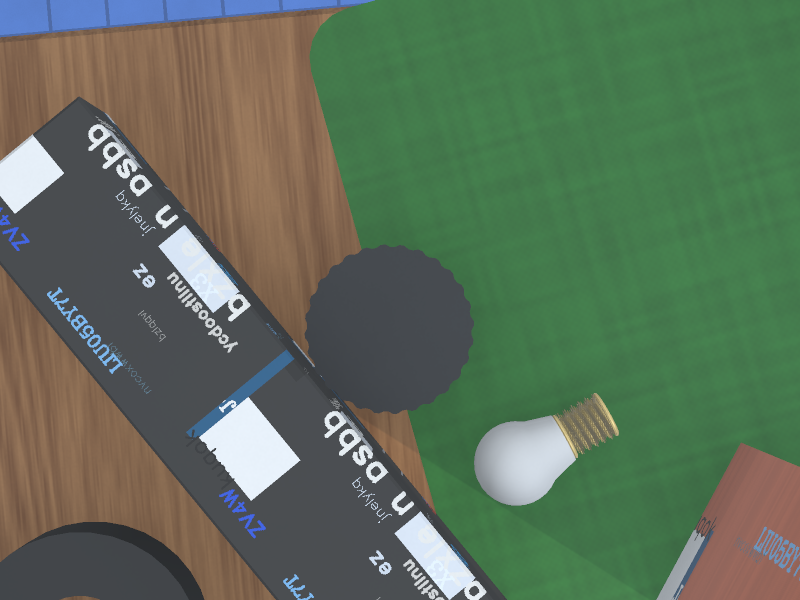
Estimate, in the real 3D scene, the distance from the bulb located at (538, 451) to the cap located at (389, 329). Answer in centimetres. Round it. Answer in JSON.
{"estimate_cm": 5}
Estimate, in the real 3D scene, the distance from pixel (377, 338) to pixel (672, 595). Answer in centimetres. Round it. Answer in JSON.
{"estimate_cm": 11}
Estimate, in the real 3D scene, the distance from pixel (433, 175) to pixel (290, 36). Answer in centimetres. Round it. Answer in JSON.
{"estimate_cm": 6}
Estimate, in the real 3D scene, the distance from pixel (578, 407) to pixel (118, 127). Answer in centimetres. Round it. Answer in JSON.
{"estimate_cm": 15}
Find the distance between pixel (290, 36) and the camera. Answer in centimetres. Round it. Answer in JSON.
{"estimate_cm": 41}
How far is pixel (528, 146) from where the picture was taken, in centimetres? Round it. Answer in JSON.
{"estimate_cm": 41}
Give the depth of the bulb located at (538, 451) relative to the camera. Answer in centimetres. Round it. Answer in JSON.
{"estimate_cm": 39}
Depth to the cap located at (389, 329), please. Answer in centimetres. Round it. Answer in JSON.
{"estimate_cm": 39}
